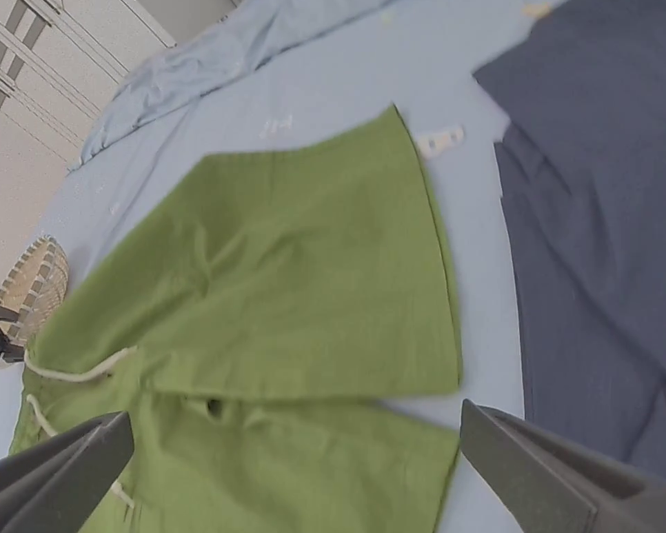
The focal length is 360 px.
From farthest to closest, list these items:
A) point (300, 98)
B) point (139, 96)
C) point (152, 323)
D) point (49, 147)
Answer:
point (49, 147) → point (139, 96) → point (300, 98) → point (152, 323)

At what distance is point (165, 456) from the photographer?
247 mm

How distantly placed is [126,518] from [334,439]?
207 mm

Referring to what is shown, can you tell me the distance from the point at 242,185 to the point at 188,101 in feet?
1.566

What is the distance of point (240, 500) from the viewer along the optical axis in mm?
209

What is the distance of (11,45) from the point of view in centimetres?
111.4

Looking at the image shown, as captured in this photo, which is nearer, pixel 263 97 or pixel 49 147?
pixel 263 97

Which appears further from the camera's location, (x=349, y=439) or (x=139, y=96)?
(x=139, y=96)

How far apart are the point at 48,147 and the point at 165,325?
2.444m

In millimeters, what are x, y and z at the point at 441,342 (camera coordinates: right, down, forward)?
(63, 44, 203)

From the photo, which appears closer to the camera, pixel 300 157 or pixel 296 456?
pixel 296 456

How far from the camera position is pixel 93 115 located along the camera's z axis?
1.543m

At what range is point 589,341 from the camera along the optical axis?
0.164 m

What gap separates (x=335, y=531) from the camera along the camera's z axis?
0.576ft

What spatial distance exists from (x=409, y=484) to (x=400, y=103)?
322 mm

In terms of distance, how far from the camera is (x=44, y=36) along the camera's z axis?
1082 mm

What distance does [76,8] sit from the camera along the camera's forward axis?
0.973 m

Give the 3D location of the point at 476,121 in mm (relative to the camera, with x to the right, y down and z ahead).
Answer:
(122, -118, 277)

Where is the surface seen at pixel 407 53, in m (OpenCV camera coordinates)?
(0.093, -0.246, 0.376)

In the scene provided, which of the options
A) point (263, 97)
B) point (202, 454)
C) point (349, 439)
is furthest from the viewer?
point (263, 97)

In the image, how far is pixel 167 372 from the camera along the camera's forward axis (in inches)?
10.73

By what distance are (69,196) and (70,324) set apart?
872mm

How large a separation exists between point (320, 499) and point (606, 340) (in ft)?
0.575
